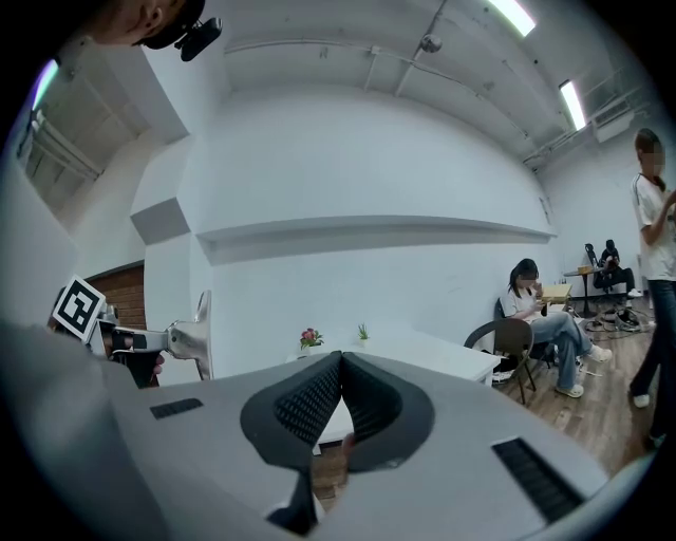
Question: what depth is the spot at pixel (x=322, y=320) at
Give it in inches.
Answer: 36.0 inches

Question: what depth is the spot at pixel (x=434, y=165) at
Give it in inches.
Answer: 41.6 inches

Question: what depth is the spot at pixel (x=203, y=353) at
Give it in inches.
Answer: 7.9 inches

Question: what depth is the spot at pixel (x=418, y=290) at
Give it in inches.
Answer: 41.3 inches

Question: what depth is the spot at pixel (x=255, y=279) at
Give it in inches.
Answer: 34.4 inches

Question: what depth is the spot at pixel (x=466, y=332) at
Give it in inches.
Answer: 43.2 inches

